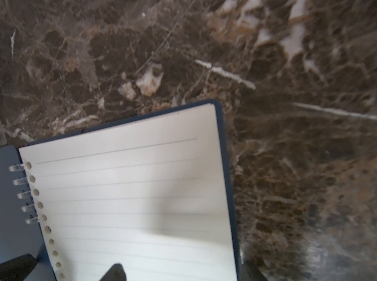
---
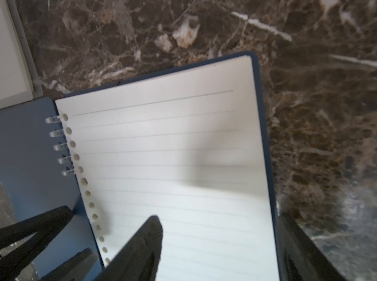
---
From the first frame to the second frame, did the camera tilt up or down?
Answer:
down
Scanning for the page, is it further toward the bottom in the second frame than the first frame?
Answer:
no
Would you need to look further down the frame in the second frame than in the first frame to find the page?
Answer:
no
